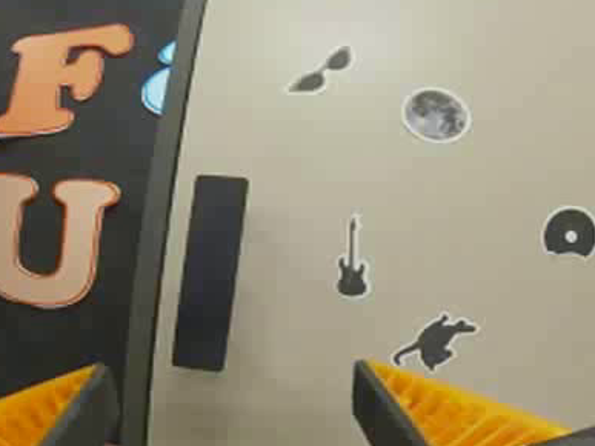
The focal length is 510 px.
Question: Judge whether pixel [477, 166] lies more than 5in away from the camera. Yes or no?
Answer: yes

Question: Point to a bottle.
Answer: I don't see any bottle in this image.

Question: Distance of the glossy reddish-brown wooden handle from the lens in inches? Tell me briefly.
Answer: This photo doesn't show any glossy reddish-brown wooden handle.

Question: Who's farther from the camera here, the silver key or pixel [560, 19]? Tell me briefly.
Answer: No silver key in view, so I can't say.

